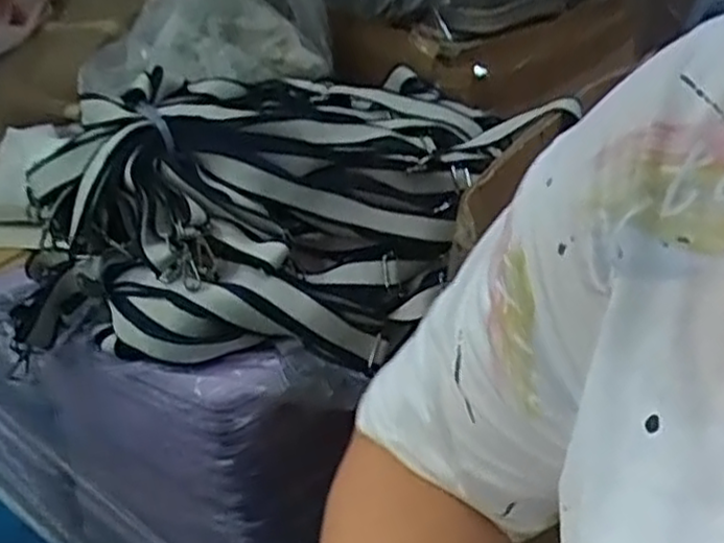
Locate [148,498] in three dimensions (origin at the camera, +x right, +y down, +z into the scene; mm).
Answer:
(-241, 258, 885)

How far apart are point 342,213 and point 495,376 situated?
0.565 meters

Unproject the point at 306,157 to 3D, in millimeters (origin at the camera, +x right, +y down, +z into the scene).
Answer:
(-61, -127, 860)

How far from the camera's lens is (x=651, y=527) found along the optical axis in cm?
22.6

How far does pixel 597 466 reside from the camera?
0.814ft

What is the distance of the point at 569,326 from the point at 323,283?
590mm

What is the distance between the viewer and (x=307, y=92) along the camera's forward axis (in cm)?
98.4

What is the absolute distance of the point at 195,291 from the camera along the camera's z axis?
2.590 feet

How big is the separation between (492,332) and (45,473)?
0.950 metres

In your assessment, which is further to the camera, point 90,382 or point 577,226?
point 90,382

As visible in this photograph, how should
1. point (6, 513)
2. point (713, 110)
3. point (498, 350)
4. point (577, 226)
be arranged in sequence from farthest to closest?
1. point (6, 513)
2. point (498, 350)
3. point (577, 226)
4. point (713, 110)

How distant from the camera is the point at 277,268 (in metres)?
0.810

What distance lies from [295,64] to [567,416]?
0.830 m

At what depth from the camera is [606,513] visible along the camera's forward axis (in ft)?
0.794

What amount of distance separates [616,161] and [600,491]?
10.6cm

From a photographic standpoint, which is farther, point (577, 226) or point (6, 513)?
point (6, 513)

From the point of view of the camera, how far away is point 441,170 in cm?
92.3

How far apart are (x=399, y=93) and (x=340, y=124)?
145mm

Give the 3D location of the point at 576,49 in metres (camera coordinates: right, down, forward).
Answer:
(0.319, -0.330, 1.142)

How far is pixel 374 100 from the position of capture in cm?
99.4

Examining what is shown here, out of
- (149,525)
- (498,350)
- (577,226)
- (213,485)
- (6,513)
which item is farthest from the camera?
(6,513)

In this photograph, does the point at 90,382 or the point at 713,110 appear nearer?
the point at 713,110

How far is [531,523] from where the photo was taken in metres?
0.347
